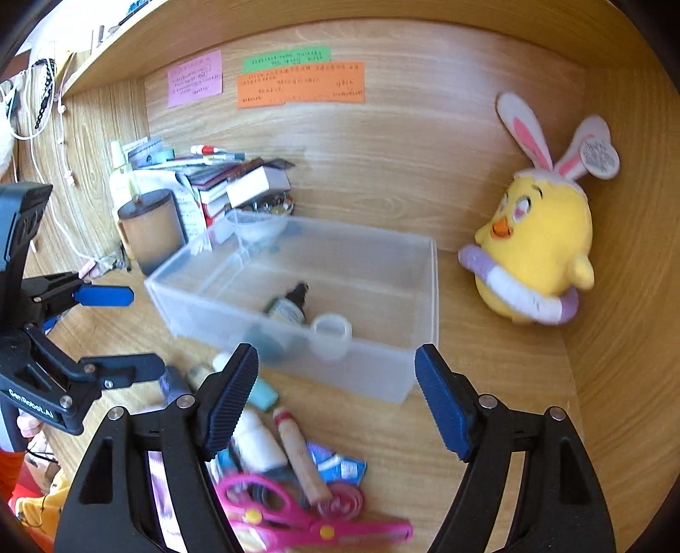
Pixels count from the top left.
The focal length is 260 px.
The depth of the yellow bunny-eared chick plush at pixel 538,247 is 193 millimetres.
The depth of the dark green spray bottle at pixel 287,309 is 229 millimetres.
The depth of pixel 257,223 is 321 millimetres.
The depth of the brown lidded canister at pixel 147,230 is 285 millimetres.
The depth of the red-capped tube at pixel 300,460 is 143 millimetres.
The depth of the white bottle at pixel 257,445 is 148 millimetres.
